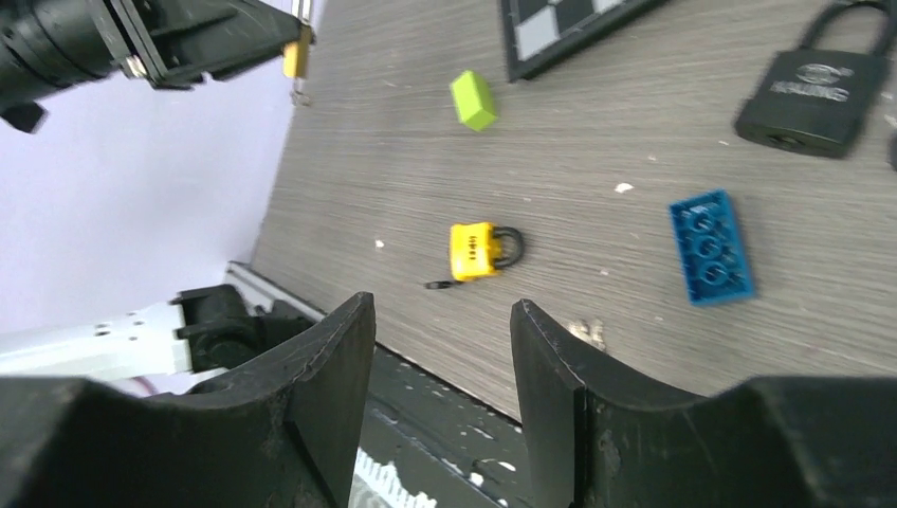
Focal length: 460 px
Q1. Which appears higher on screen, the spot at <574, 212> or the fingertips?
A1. the spot at <574, 212>

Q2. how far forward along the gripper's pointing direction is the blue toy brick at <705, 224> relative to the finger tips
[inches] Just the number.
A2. 4.3

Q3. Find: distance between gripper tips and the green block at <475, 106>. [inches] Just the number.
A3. 12.2

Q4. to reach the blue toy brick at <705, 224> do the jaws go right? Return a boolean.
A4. true

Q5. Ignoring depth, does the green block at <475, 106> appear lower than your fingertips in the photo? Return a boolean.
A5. false

